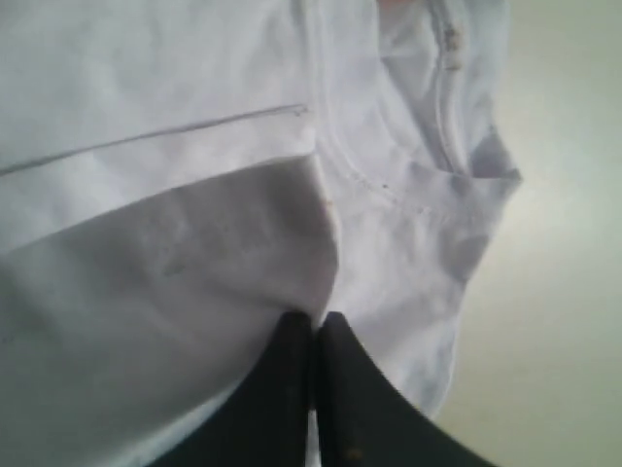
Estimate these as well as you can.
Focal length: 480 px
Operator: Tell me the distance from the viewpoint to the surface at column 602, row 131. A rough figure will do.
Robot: 257 mm.
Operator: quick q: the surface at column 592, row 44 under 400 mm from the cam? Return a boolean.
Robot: True
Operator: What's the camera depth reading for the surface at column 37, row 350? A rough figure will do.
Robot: 140 mm.
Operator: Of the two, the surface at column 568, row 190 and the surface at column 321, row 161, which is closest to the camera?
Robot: The surface at column 321, row 161.
